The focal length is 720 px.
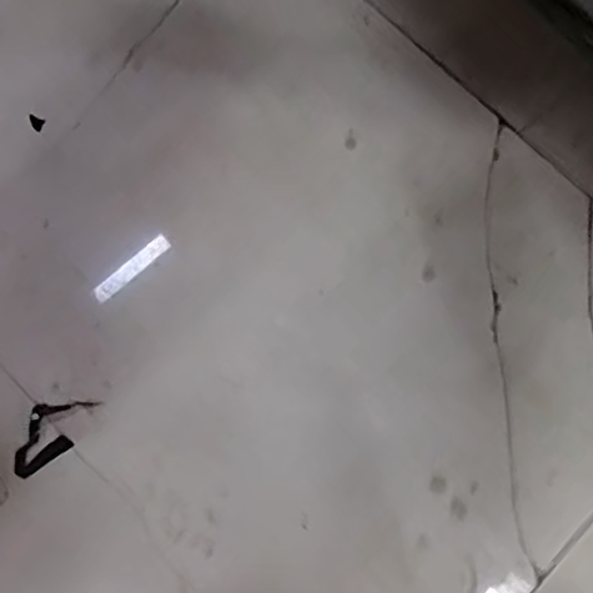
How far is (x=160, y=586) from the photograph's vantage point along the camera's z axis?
18.22 inches

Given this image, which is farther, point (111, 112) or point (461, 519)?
point (111, 112)

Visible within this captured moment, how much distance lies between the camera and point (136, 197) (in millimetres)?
514

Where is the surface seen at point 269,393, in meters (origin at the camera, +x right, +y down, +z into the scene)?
(-0.018, 0.065, 0.486)

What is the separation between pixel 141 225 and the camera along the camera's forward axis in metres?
0.508

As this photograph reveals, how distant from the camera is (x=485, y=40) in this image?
1.757 feet

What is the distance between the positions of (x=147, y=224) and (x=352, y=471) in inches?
8.70

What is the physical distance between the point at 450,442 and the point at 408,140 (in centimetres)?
22.4

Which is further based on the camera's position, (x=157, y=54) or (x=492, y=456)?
(x=157, y=54)

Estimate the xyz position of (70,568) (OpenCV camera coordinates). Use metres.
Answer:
(-0.144, 0.173, 0.464)

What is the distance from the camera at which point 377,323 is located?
1.641 feet

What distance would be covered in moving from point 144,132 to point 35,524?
0.278 metres

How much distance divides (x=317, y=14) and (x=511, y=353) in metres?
0.299

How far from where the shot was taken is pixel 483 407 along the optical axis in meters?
0.490

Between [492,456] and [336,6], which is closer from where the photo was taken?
[492,456]

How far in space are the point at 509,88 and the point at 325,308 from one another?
22.4 cm

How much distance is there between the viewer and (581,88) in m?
0.522

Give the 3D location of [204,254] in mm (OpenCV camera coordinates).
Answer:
(-65, -30, 502)

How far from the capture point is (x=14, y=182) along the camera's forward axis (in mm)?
513

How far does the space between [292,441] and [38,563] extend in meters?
0.178

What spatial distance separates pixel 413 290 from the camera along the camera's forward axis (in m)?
0.508
